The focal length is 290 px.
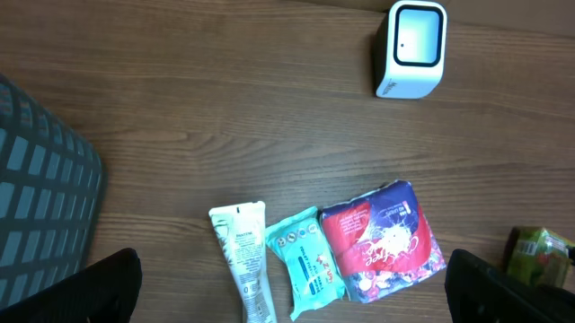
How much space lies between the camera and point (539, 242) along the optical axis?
38.5 cm

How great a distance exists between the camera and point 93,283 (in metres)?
0.07

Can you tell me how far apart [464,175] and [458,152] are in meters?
0.04

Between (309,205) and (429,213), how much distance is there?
18.4cm

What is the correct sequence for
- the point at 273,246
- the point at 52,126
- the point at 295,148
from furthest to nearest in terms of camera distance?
the point at 295,148 > the point at 273,246 > the point at 52,126

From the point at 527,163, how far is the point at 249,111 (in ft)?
1.52

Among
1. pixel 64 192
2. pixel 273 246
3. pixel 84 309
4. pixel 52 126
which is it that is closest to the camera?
pixel 84 309

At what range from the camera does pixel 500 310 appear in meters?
0.07

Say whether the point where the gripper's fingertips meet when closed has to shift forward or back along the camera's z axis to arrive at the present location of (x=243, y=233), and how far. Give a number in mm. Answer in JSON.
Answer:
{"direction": "forward", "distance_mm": 282}

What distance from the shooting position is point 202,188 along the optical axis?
416mm

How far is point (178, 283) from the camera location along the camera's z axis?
0.39 metres

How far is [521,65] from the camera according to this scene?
0.52 m

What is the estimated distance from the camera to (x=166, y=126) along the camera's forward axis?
1.412 feet

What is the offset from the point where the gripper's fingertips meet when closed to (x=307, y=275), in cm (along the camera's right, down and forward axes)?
(2.4, 11.1, 27.5)

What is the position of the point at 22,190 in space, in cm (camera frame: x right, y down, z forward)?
(-21.5, 2.3, 23.2)

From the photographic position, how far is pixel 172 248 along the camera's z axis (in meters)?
0.40

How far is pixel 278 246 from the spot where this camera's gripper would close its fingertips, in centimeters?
30.0

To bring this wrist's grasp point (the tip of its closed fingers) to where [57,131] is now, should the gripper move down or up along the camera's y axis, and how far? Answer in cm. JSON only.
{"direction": "up", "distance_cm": 6.3}

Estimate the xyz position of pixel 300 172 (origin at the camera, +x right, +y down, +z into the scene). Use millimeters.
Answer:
(16, 15, 436)

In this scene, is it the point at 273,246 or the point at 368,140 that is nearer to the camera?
the point at 273,246

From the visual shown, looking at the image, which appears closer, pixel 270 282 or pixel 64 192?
pixel 64 192

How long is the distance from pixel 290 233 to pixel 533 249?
0.33 m

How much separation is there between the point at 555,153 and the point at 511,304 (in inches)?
22.94

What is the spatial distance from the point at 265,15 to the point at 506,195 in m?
0.49

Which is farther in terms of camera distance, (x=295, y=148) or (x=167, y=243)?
(x=295, y=148)

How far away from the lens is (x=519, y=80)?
0.51 m

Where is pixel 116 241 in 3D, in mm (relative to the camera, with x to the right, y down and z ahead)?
(-233, 107, 389)
